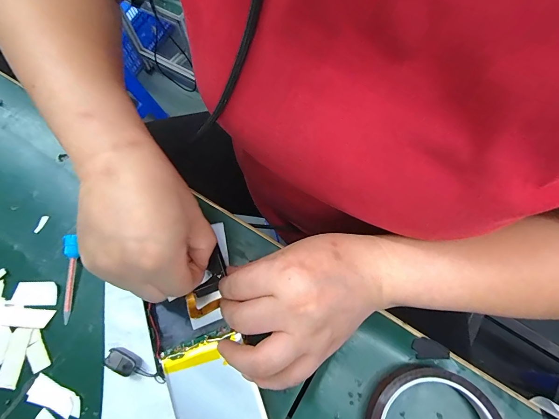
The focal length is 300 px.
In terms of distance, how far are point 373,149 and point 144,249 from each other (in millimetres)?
151

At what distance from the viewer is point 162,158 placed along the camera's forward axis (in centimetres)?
20.6

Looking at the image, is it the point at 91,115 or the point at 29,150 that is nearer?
the point at 91,115

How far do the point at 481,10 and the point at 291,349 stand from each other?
196 millimetres

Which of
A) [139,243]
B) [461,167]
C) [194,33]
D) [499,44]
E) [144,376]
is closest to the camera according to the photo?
[499,44]

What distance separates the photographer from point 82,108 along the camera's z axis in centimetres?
19.0

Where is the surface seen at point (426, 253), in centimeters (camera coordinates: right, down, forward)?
(10.8, 3.2, 21.8)

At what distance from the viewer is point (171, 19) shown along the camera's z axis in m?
0.945

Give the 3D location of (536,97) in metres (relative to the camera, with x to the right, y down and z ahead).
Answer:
(0.106, -0.046, 0.123)

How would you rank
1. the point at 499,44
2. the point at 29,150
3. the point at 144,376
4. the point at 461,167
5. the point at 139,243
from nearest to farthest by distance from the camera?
1. the point at 499,44
2. the point at 461,167
3. the point at 139,243
4. the point at 144,376
5. the point at 29,150

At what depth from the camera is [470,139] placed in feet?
0.477

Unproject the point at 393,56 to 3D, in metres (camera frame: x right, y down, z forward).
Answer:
(0.058, -0.077, 0.150)

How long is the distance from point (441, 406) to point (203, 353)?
0.180 metres

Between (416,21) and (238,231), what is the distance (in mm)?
203

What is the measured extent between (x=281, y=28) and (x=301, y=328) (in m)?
0.174

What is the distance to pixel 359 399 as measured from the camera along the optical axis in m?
0.223

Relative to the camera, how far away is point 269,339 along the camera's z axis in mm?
191

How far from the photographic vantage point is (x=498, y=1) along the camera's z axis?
4.73 inches

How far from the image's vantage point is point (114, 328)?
0.249 meters

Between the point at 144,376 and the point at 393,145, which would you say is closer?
the point at 393,145

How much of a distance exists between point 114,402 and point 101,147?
19.1 cm

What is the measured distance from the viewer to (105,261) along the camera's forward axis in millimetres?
181

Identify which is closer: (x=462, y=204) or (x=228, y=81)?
(x=462, y=204)
